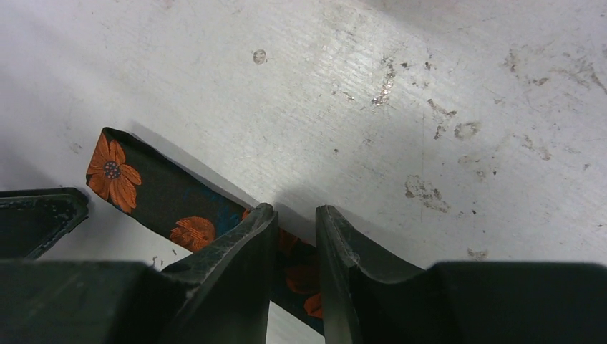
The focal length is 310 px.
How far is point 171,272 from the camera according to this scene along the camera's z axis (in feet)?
0.24

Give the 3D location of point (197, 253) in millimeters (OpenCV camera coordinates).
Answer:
(-28, 22, 85)

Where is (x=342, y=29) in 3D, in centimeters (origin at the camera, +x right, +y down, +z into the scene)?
(1.9, -6.4, 13.9)

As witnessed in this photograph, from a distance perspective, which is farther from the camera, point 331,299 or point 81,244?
point 81,244

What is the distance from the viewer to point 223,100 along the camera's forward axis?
158 mm

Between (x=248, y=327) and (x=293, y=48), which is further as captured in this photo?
(x=293, y=48)

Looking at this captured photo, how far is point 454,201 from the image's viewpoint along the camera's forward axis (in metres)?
0.14

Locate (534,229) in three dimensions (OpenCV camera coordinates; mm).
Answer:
(99, 25, 130)

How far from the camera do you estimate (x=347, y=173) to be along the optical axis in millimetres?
147

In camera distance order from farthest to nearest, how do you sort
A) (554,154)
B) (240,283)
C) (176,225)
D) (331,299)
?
(176,225)
(554,154)
(331,299)
(240,283)

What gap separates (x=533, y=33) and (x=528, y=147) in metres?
0.04

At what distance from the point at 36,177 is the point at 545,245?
0.28 m

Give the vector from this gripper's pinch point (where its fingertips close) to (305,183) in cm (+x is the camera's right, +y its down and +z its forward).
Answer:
(0.5, -1.3, 0.3)

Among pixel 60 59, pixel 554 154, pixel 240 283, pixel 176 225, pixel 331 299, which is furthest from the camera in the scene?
pixel 60 59

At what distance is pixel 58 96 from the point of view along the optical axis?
18.3cm

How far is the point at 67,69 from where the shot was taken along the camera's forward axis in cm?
17.9

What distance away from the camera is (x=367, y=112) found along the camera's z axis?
0.463ft

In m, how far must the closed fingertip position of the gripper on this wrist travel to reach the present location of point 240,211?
0.03

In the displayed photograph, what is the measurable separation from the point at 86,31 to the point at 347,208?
17.4 centimetres

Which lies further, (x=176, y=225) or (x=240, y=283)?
(x=176, y=225)

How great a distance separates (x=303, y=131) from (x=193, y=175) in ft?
0.21

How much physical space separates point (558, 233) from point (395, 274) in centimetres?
10.5

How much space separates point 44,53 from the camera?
0.597 ft

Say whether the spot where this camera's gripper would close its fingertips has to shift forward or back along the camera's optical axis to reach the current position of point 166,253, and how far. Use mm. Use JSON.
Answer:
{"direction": "forward", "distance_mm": 29}

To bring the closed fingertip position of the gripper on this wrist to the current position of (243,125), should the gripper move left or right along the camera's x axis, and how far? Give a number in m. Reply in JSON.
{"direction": "left", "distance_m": 0.026}

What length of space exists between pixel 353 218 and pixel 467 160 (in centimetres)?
5.6

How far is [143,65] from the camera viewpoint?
166 millimetres
